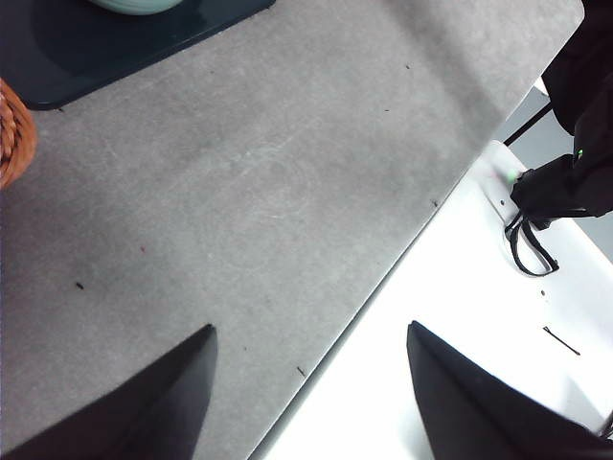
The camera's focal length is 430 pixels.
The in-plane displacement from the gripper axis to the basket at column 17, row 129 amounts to 15.1 centimeters to the left and 4.1 centimeters up.
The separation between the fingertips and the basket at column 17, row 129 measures 19.7 centimeters.
